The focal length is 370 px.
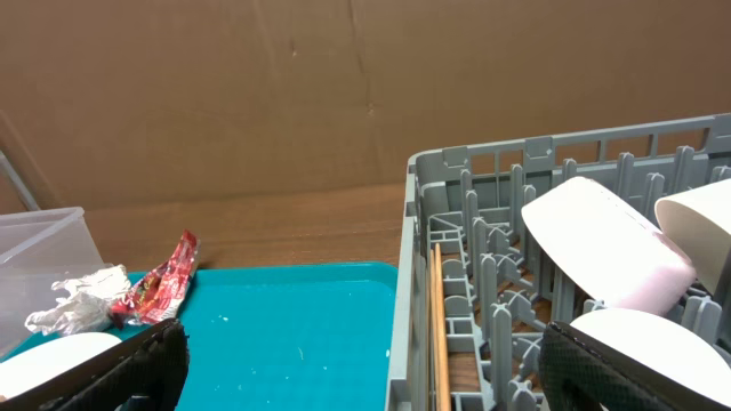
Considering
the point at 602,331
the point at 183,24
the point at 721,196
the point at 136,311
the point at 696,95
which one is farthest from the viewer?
the point at 183,24

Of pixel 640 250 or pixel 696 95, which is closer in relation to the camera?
pixel 640 250

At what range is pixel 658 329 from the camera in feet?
0.500

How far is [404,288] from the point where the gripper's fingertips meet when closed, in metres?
0.138

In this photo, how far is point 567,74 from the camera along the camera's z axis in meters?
0.515

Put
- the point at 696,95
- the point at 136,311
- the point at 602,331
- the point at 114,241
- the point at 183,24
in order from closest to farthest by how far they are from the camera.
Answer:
the point at 602,331, the point at 136,311, the point at 696,95, the point at 183,24, the point at 114,241

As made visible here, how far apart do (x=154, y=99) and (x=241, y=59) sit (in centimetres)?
19.5

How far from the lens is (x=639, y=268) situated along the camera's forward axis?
0.736 feet

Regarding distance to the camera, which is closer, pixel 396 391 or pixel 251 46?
pixel 396 391

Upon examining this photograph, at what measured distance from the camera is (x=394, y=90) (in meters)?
0.568

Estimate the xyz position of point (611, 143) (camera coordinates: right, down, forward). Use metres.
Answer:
(0.290, -0.070, 0.427)

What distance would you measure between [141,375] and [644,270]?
0.863 feet

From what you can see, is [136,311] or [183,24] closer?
[136,311]

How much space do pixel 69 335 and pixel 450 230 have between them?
43.4 cm

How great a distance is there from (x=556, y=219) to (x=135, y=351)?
0.264m

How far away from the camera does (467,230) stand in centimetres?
41.5

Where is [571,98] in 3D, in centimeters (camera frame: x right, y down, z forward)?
(30.0, -15.1, 52.8)

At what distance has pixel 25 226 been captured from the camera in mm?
510

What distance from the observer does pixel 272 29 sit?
1.837 feet

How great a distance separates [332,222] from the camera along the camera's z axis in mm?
552

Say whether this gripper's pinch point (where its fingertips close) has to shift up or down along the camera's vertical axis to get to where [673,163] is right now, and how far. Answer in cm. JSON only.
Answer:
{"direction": "up", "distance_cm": 7.8}

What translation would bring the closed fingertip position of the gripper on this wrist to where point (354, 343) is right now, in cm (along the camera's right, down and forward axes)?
(-0.7, 8.9, 23.4)

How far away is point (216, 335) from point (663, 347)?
356mm

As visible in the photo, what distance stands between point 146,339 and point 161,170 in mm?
743

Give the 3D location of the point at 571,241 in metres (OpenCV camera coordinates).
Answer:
(0.140, 0.025, 0.246)

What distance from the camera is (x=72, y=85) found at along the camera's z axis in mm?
681

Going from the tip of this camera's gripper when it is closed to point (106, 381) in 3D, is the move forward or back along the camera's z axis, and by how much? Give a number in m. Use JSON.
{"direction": "back", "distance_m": 0.028}
